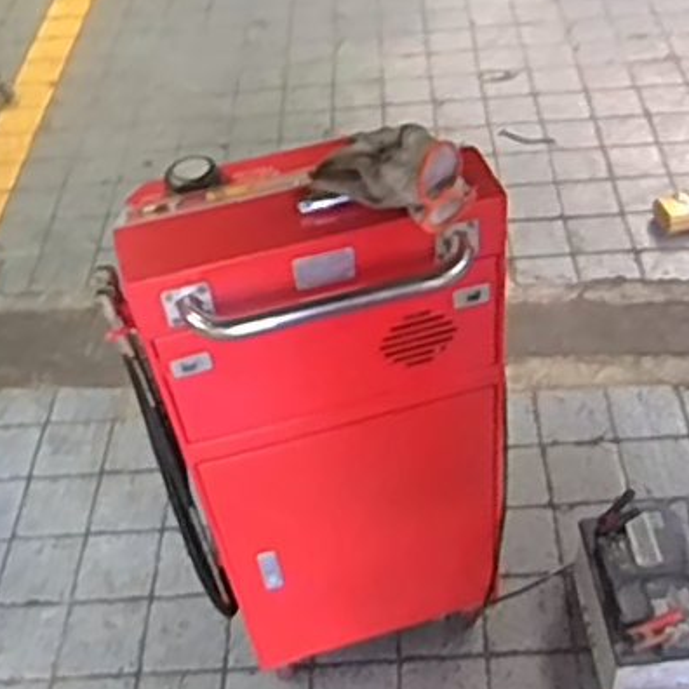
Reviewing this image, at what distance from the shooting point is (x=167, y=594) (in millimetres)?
1808

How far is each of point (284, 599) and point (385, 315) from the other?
545mm

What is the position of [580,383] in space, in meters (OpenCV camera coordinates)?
(0.501, 0.083, 2.038)

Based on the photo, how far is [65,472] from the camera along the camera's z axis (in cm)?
204.8

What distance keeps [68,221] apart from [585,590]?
5.839 feet

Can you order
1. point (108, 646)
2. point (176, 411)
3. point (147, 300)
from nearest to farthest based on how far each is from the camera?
point (147, 300) → point (176, 411) → point (108, 646)

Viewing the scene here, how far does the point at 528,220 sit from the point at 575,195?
153mm

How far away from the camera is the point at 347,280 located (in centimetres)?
105.4

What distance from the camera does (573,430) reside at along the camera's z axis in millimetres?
1963

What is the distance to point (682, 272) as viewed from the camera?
226.8 centimetres

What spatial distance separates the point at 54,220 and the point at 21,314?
37.3 cm

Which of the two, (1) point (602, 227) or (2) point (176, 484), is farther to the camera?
(1) point (602, 227)

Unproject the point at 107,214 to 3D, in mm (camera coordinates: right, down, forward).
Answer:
(-669, -365, 2797)

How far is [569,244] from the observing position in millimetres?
2392

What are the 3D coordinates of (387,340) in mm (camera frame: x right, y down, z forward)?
(50, -5, 1144)

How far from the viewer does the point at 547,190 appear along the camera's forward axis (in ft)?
8.325

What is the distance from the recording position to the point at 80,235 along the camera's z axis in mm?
2705

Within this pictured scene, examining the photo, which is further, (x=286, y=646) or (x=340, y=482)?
(x=286, y=646)

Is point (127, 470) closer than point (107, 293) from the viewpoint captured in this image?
No

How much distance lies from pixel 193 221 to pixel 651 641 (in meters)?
0.934

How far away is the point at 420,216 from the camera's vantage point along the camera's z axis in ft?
3.296

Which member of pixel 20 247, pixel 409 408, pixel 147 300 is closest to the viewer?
pixel 147 300

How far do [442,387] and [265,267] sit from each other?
31.8 cm
